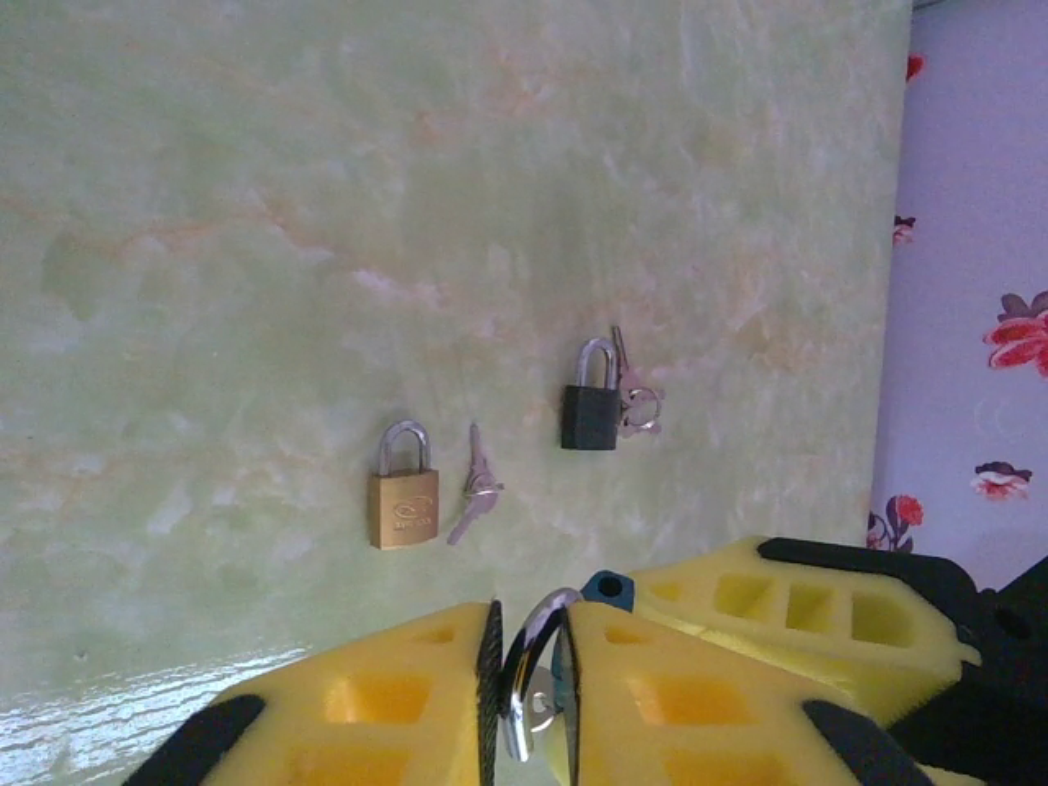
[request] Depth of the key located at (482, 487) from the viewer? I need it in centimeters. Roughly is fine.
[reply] 25 centimeters.
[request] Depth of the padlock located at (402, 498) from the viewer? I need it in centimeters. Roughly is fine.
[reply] 22 centimeters.
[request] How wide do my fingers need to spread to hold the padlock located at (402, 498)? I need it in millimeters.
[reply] 24 millimeters.
